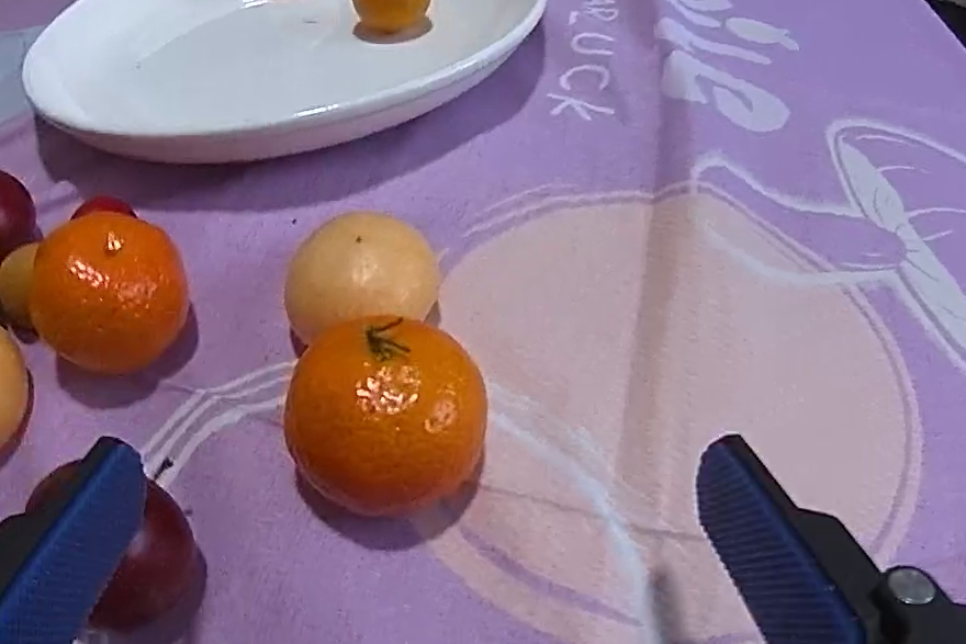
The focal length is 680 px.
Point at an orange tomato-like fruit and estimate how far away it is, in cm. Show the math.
Position in the image: (389, 407)
Endpoints: (284, 415), (486, 415)
Apparent size = 486 - 284 = 202 px
Physical size: about 4.4 cm
Depth = focal length * physical size / apparent size = 680 * 4.4 / 202 = 14.8 cm
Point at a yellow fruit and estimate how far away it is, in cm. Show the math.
Position in the image: (364, 263)
Endpoints: (284, 287), (435, 255)
Apparent size = sqrt((435 - 284)^2 + (287 - 255)^2) = 154 px
Physical size: about 4.2 cm
Depth = focal length * physical size / apparent size = 680 * 4.2 / 154 = 18.5 cm
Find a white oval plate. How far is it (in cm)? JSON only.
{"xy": [176, 60], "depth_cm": 32.3}
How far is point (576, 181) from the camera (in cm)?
24.0
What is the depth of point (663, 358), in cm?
18.1
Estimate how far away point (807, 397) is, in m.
0.167
